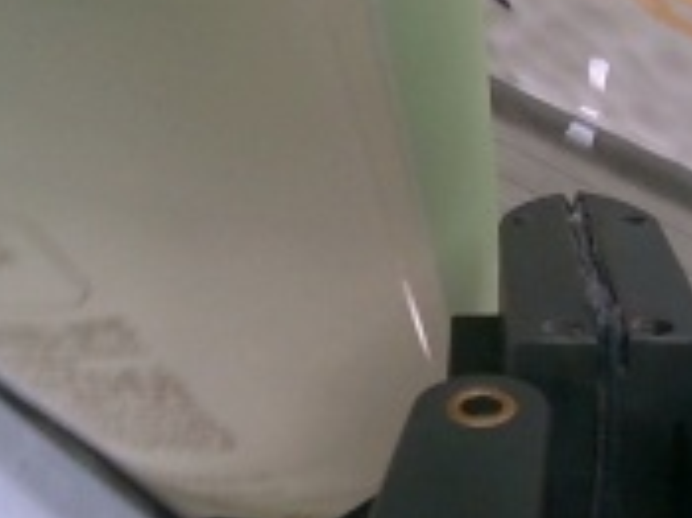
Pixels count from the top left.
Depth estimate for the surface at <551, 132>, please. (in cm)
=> 24.6 centimeters, roughly.
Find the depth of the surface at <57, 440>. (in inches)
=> About 9.1 inches from the camera.
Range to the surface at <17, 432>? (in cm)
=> The camera is 23.5 centimeters from the surface at <17, 432>.
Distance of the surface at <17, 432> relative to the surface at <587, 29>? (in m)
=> approx 0.178 meters
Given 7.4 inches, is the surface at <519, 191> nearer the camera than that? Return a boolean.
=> False
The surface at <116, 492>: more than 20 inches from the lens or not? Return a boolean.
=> False
